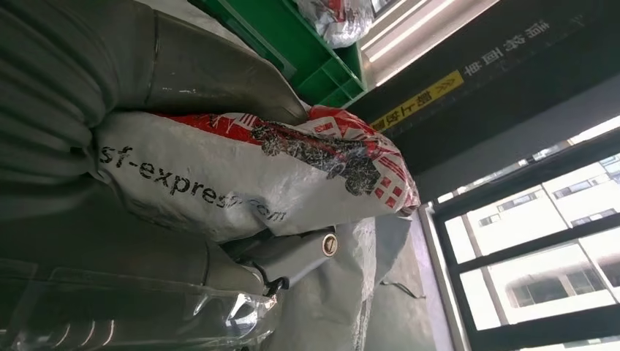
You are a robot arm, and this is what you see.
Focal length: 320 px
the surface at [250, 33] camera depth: 45 centimetres.
